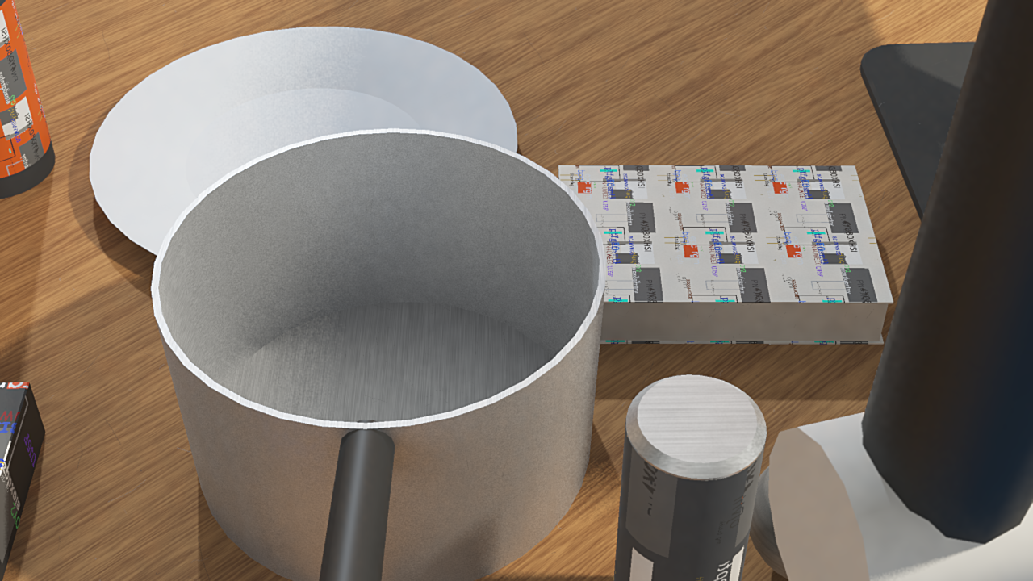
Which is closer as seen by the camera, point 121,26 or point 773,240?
point 773,240

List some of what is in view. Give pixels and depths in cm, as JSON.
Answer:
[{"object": "book", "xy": [734, 254], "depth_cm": 77.0}]

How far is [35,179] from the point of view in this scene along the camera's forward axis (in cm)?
86.0

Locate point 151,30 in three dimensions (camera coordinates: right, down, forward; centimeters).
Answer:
(-25.2, -18.0, 99.2)

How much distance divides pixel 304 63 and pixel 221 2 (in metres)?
0.117

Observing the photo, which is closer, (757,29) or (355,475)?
(355,475)

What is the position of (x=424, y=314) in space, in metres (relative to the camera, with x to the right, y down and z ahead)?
(-0.050, 0.013, 0.773)

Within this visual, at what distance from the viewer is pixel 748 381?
74.2cm

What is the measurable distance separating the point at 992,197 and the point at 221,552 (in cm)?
44.4

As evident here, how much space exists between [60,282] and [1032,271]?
604 mm

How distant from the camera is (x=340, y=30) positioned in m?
0.961

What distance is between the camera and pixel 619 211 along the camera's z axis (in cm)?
79.7

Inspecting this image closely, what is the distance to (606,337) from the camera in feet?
2.499

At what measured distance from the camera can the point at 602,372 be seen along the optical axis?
0.747 meters

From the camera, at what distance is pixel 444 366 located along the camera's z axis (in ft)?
2.440

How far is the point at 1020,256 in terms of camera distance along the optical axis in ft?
1.043

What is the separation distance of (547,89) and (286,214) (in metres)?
0.275

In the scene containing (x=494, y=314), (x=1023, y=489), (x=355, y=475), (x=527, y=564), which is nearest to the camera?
(x=1023, y=489)
